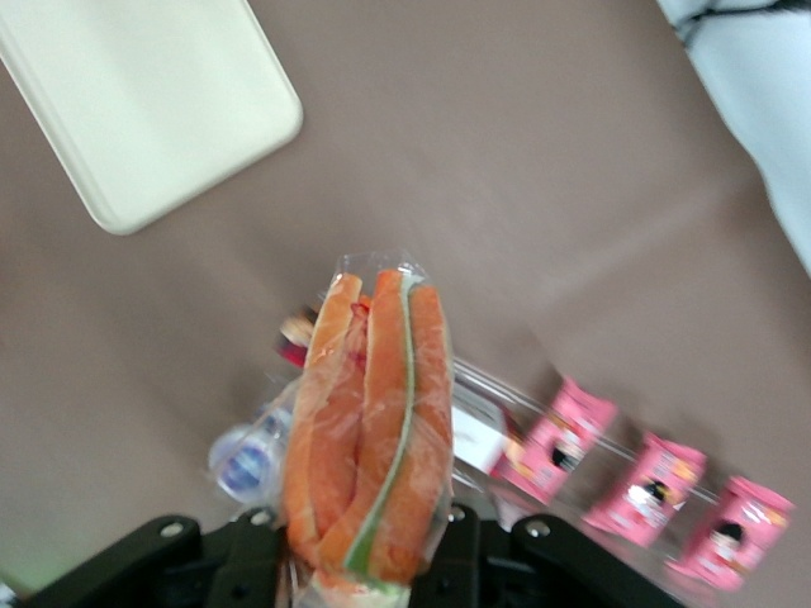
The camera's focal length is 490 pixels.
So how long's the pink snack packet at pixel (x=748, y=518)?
My estimate is 11.0 cm.
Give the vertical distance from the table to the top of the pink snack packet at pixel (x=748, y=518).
Its top is 6.7 cm up.
